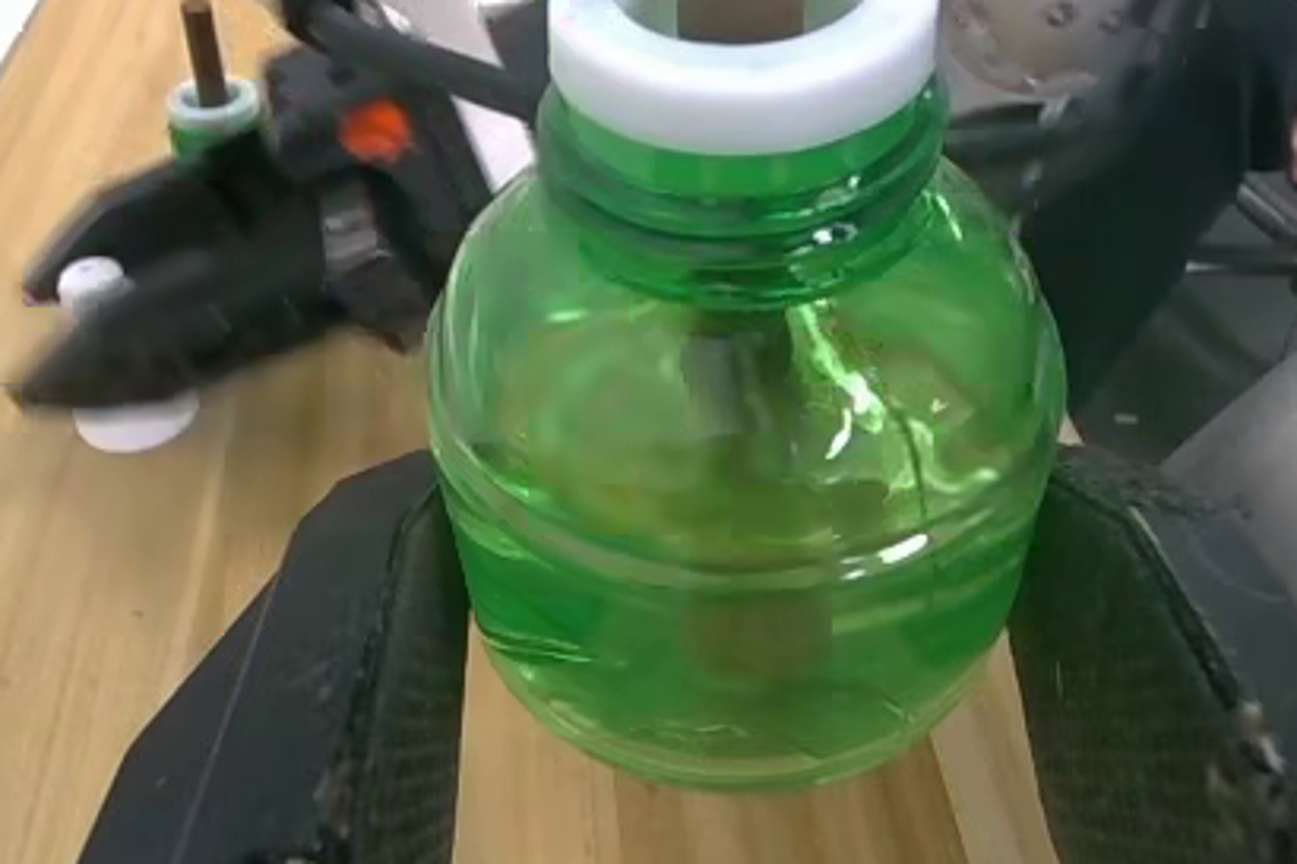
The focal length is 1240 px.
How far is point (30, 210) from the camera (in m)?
0.35
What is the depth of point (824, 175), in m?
0.07
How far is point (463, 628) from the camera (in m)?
0.09
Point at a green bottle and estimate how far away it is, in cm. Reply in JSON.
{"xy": [744, 365], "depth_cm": 7.1}
